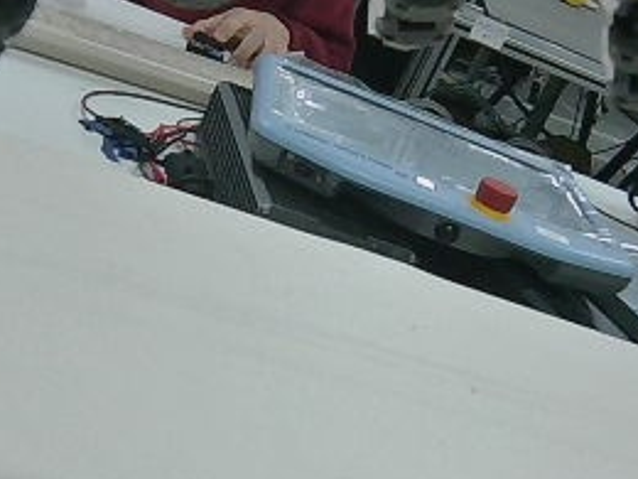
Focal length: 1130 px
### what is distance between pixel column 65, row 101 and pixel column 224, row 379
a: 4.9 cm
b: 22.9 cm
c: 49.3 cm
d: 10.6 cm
c: 49.3 cm

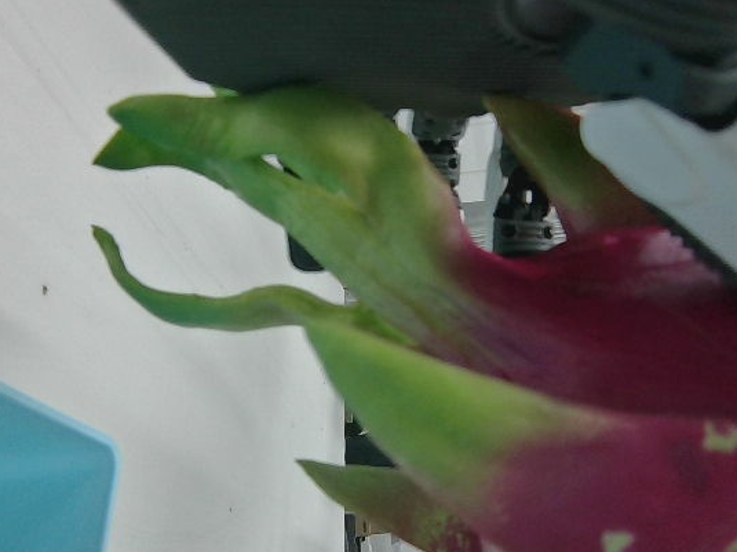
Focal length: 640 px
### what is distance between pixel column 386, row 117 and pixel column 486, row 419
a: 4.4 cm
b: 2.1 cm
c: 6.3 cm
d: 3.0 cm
c: 6.3 cm

